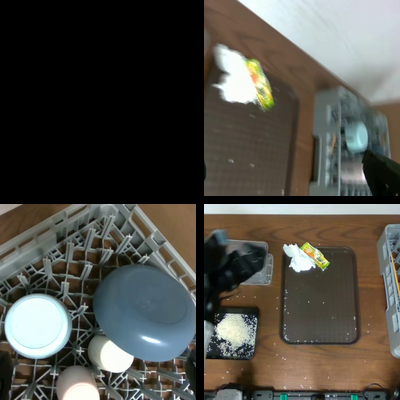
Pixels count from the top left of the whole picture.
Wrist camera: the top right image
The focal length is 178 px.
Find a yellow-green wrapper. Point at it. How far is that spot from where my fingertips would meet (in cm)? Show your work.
Where the fingertips would meet: pixel (281, 160), depth ≈ 9.5 cm
Yellow-green wrapper: pixel (260, 86), depth ≈ 47.7 cm
Forward = object depth − fingertip depth = 47.7 − 9.5 = 38.2 cm
Right of the fingertips ≈ -6.0 cm
Down from the fingertips ≈ -6.6 cm
Straight-line distance = √(forward² + right² + down²) = √(38.2² + (-6.0)² + (-6.6)²) = 39.2 cm
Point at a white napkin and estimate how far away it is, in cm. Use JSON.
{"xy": [234, 81], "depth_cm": 42.9}
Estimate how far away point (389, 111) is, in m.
0.95
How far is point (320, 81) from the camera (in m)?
0.71
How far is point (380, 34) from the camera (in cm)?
55.3
